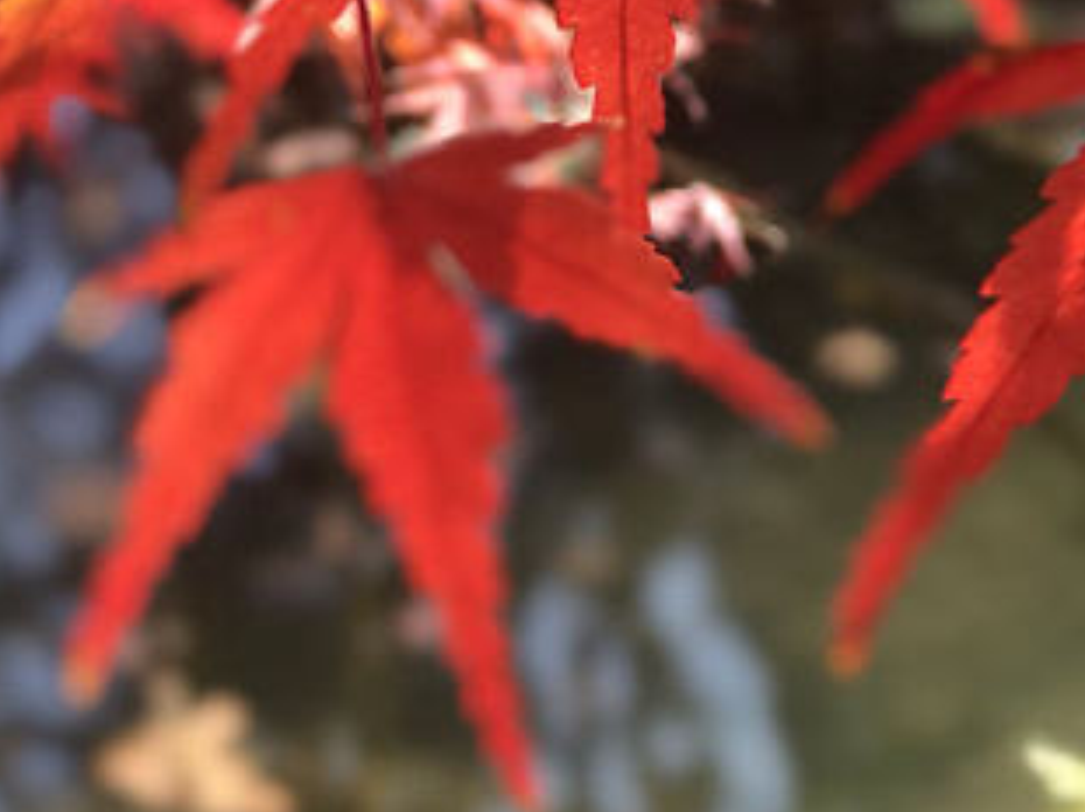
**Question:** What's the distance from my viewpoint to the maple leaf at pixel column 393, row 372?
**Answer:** 0.282 m.

